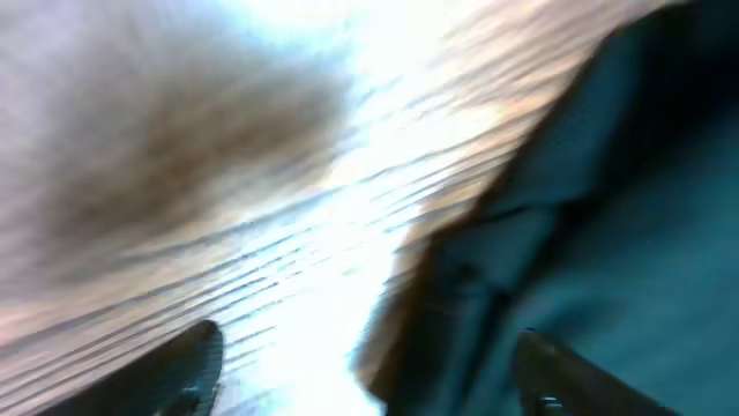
Measured only along the gripper's pointing direction, how far away from the fingertips is the black garment seen at (x=594, y=259)?
=> 5.0 centimeters
The black garment seen at (x=594, y=259): left or right of the hand?
=> right
